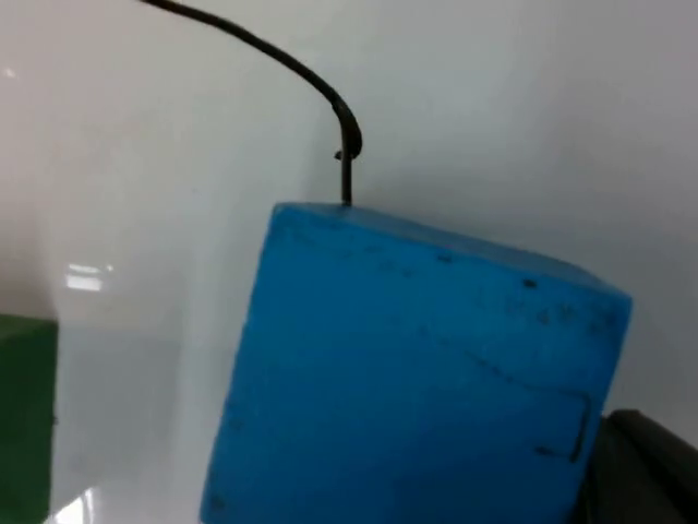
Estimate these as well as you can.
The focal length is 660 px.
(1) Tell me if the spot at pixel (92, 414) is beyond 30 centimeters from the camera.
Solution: no
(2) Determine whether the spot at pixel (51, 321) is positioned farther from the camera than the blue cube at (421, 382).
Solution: yes
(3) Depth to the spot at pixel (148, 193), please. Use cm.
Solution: 14.9 centimeters from the camera.
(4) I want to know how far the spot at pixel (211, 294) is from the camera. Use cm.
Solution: Roughly 14.8 centimeters.
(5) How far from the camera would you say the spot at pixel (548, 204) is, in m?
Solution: 0.135 meters, roughly.
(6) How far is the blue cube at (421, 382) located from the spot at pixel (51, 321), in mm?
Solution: They're about 100 millimeters apart.
